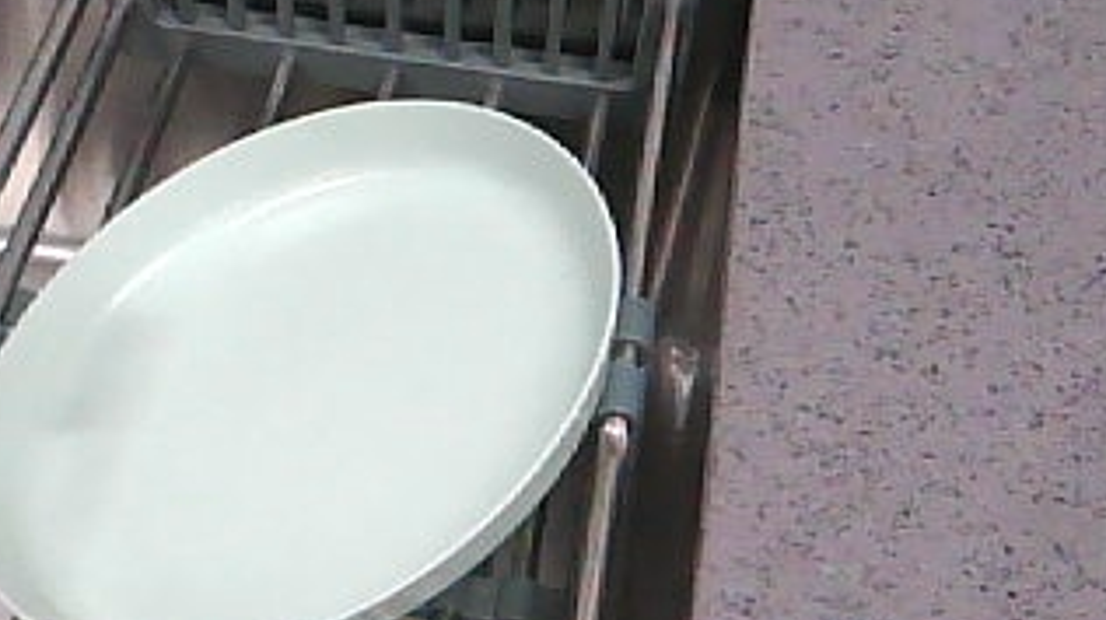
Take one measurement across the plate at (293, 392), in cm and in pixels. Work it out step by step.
Physical size ≈ 17.9 cm
Opposite edges: (1, 602), (594, 178)
Apparent size = sqrt((594 - 1)^2 + (602 - 178)^2) = 729 px
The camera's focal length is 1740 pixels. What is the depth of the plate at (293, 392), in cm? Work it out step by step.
Depth = focal length * physical size / apparent size = 1740 * 17.9 / 729 = 42.7 cm
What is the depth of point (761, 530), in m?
0.383
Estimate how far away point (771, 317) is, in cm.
42.1
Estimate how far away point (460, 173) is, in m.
0.483
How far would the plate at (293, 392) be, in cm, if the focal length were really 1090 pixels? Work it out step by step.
Depth = focal length * physical size / apparent size = 1090 * 17.9 / 729 = 26.8 cm
